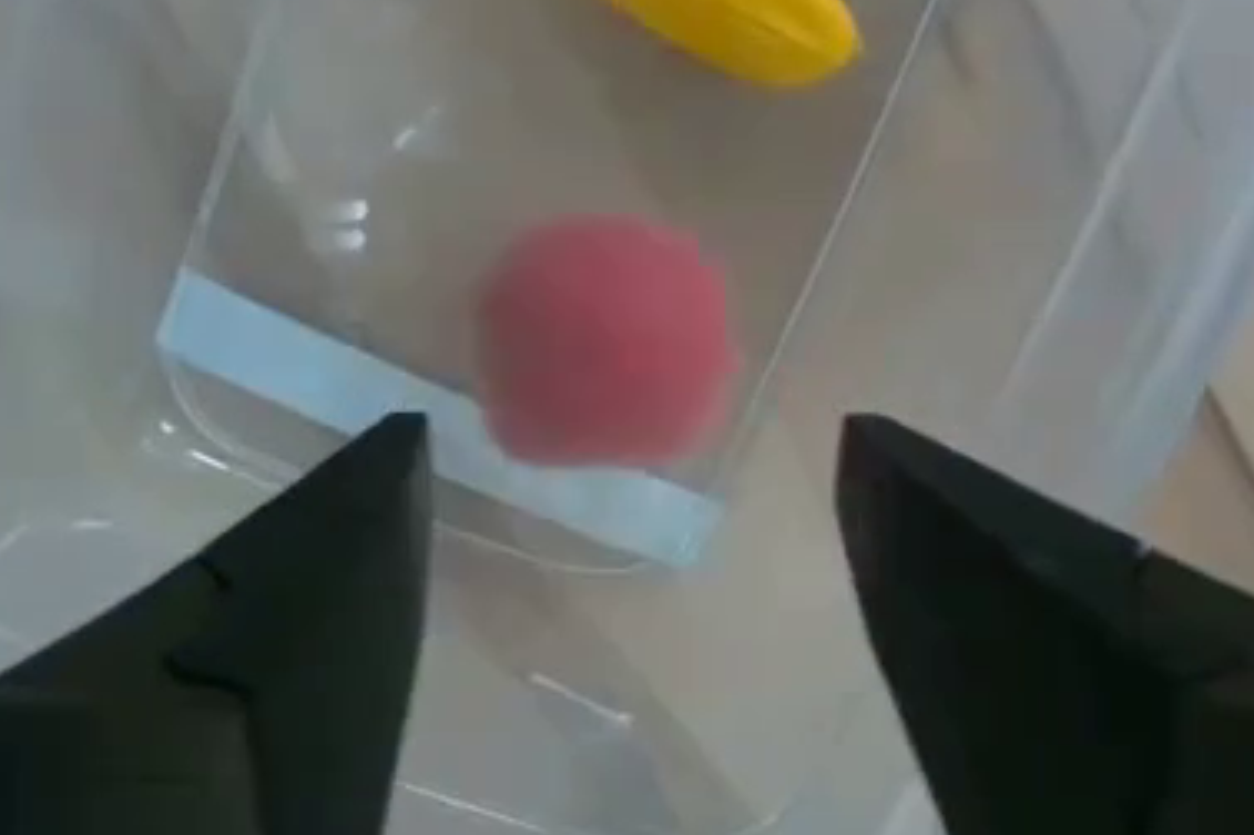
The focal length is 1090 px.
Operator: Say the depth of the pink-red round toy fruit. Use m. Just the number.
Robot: 0.151
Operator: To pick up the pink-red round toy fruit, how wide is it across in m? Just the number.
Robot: 0.035
